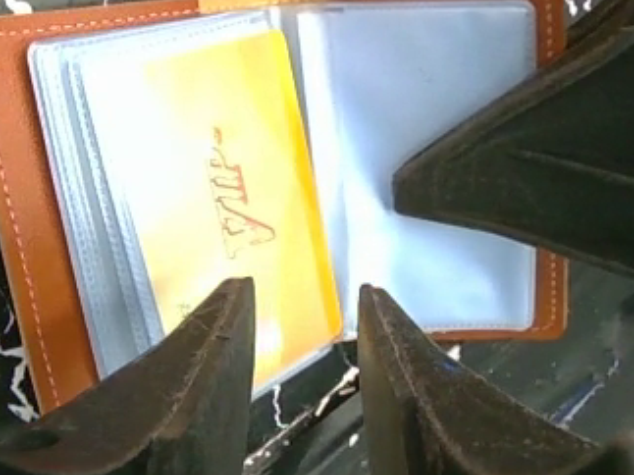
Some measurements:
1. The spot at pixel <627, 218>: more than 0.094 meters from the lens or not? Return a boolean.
True
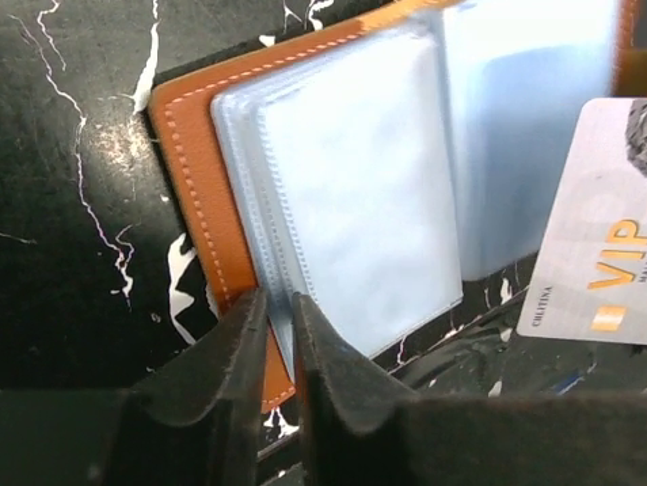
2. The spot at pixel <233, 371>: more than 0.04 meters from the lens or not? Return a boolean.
True
